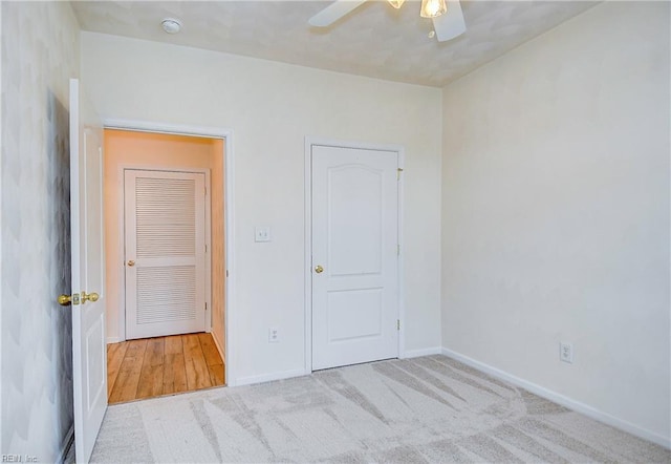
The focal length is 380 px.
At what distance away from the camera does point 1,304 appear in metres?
1.32

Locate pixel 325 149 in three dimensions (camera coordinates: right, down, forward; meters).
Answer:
(-0.09, -0.71, 3.34)

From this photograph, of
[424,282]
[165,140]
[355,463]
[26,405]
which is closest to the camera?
[26,405]

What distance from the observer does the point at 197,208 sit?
15.4 ft

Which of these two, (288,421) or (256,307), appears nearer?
(288,421)

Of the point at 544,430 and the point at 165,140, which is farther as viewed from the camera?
the point at 165,140

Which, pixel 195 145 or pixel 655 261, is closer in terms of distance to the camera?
pixel 655 261

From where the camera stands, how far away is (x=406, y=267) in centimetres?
368

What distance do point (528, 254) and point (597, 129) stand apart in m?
0.96

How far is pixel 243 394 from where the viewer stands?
2.86 metres

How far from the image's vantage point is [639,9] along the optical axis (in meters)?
2.18

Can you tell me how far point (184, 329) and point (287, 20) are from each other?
3.65m

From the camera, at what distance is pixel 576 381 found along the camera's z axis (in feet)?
8.42

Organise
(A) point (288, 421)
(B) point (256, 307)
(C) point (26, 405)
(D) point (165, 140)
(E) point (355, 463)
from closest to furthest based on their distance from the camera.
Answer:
(C) point (26, 405) → (E) point (355, 463) → (A) point (288, 421) → (B) point (256, 307) → (D) point (165, 140)

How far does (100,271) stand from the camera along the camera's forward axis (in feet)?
7.77

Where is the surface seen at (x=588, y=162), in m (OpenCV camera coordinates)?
(1.62, -0.45, 2.46)

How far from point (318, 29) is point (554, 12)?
1519 millimetres

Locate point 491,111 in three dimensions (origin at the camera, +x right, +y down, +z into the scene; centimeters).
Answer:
(130, -100, 320)

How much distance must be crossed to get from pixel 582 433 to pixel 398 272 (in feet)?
5.94

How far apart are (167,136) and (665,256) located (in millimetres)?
4599

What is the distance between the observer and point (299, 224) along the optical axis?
3.25m

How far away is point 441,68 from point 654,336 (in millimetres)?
2462

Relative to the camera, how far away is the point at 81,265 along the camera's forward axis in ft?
6.17
